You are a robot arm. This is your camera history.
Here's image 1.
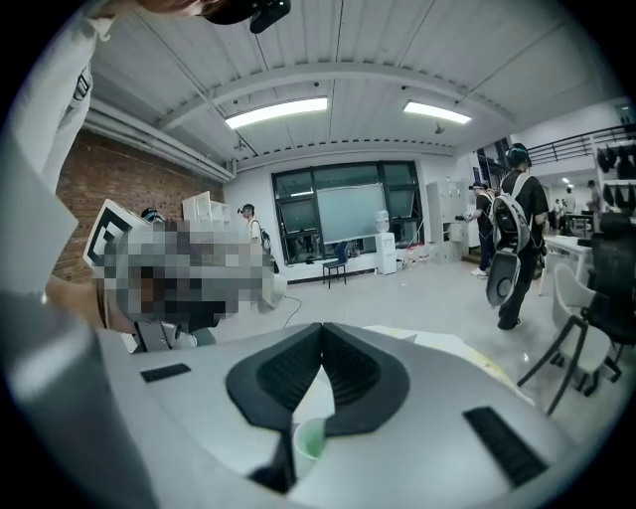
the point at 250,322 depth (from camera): 1.92 m.
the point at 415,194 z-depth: 3.39 m.
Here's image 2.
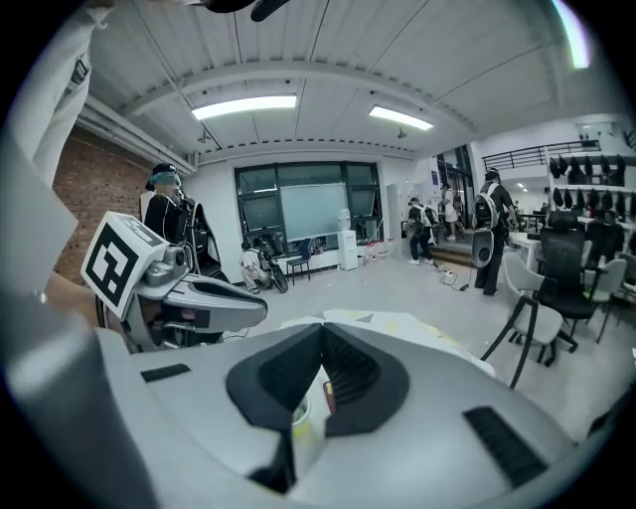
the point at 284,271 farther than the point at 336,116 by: 1.05 m.
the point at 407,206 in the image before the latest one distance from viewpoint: 3.53 m.
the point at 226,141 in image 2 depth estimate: 2.21 m.
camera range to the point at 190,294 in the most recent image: 0.11 m.
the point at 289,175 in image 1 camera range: 3.30 m.
